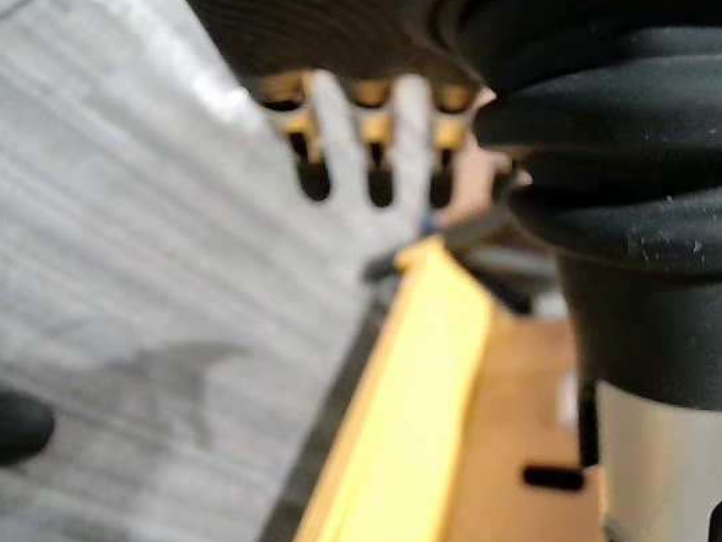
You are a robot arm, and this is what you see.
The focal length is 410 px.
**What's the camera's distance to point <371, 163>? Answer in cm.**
16.8 centimeters

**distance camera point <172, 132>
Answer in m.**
0.648 meters

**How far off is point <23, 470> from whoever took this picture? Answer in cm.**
46.4 centimeters

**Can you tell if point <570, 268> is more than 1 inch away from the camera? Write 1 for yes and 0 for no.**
1

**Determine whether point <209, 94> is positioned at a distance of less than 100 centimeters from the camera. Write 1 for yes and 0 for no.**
1

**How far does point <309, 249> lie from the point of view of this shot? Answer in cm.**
74.3 centimeters

